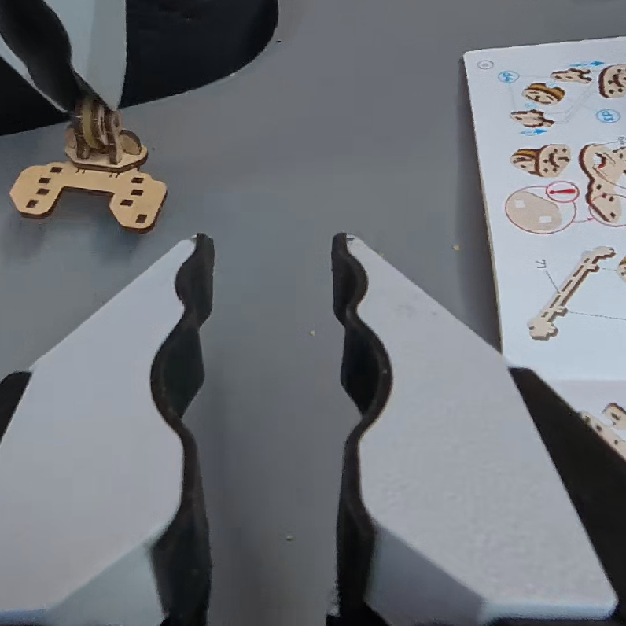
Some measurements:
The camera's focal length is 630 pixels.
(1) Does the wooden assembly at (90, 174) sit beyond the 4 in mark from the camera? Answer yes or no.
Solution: yes
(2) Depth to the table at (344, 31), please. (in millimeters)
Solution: 295 mm
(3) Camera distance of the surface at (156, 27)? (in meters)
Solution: 0.285 m
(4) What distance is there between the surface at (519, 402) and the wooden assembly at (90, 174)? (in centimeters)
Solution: 19.3 cm
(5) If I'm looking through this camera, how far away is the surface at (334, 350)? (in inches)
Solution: 8.4 in
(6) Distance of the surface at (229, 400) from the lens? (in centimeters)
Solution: 20.9 cm
